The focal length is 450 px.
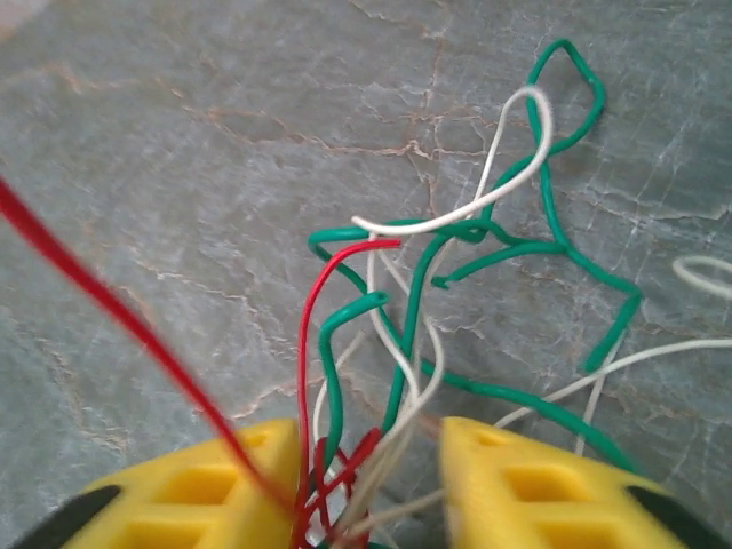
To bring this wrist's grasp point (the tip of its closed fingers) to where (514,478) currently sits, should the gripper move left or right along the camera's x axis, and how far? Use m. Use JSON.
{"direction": "right", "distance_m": 0.022}

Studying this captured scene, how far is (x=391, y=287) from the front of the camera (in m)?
0.154

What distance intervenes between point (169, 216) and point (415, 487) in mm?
165

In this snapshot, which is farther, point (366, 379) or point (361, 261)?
point (361, 261)

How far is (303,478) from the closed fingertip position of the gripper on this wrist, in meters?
0.019

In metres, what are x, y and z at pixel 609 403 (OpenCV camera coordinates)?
(0.062, 0.035, 0.116)

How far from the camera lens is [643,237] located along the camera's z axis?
13.2 centimetres

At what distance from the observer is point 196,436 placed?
0.505 feet

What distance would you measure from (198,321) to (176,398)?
30 mm

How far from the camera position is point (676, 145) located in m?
0.141

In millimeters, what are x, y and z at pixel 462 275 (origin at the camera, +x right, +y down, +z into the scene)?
(30, 1, 145)

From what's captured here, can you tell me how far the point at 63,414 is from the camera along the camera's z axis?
7.07 inches

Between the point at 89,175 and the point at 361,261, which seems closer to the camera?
the point at 361,261

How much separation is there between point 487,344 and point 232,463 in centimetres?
8.5

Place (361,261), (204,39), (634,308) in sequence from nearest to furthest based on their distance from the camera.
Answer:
(634,308), (361,261), (204,39)

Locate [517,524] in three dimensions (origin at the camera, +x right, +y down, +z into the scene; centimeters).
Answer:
(1.8, 3.2, 5.6)

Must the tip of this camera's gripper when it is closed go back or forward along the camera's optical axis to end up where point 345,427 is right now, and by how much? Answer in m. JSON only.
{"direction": "forward", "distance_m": 0.044}

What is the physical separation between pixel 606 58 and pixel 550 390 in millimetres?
127

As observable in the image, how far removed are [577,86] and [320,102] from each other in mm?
112

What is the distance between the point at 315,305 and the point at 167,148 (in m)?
0.144

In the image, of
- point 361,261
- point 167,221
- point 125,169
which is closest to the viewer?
point 361,261

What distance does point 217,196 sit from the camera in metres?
0.207

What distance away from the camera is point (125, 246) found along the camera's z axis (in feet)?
0.705

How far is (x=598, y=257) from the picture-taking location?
0.438ft

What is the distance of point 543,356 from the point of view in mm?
126

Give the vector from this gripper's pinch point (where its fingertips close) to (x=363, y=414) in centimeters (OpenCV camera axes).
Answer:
(-0.3, 0.9, 4.4)

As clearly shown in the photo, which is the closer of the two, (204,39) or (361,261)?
(361,261)
